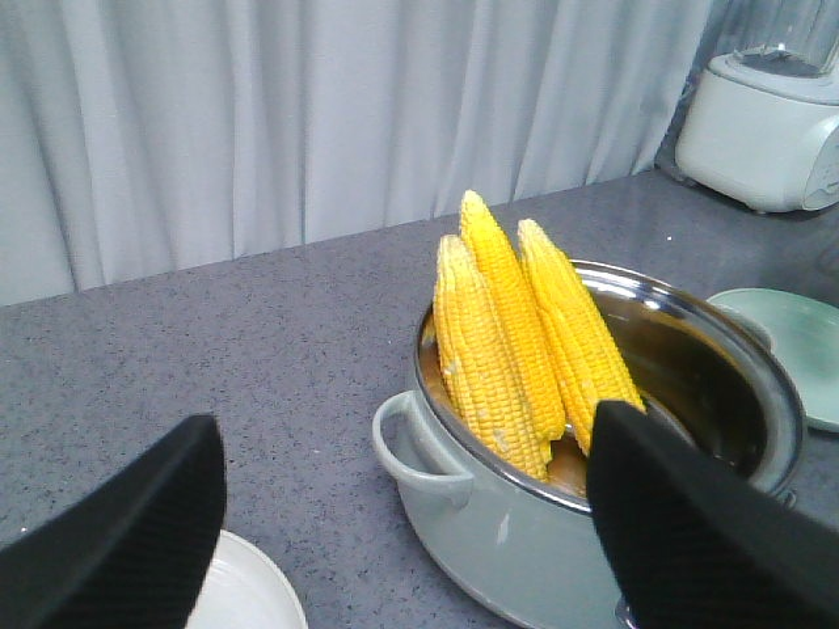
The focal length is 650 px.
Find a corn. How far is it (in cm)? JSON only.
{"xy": [481, 380], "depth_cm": 39.6}
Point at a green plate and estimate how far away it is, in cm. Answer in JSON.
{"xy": [800, 324], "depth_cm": 68.9}
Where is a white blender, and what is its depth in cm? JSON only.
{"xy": [758, 138], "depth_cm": 86.1}
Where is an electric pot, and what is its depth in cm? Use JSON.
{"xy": [514, 537], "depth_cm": 35.4}
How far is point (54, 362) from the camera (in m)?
0.58
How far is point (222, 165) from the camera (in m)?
0.67
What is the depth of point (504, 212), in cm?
88.5
